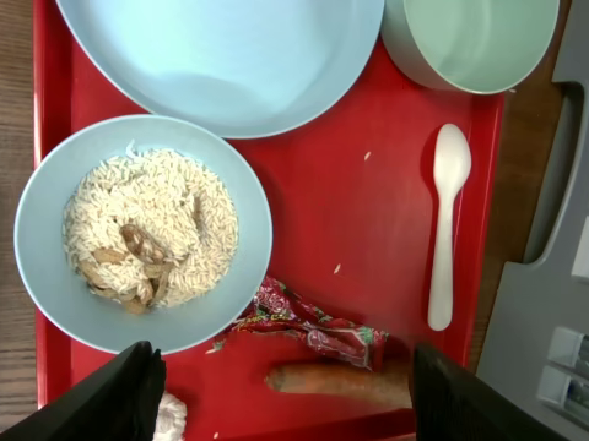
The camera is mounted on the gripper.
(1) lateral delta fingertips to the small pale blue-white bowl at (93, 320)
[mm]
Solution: left 99 mm
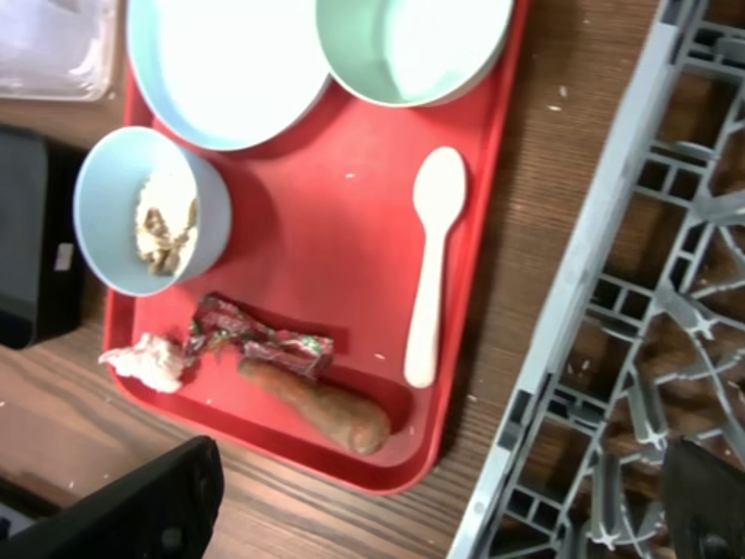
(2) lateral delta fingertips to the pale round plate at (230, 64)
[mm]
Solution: left 158 mm
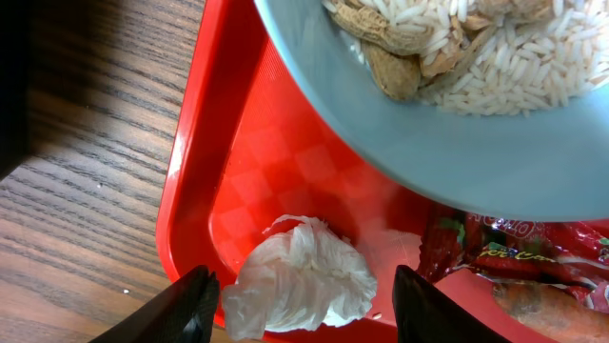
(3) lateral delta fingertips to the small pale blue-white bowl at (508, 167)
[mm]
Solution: right 49 mm
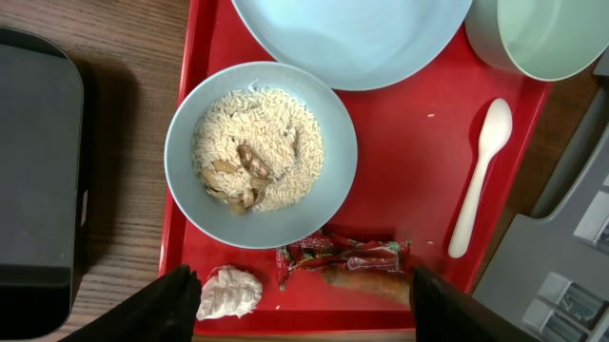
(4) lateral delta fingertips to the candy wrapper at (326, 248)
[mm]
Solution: right 19 mm
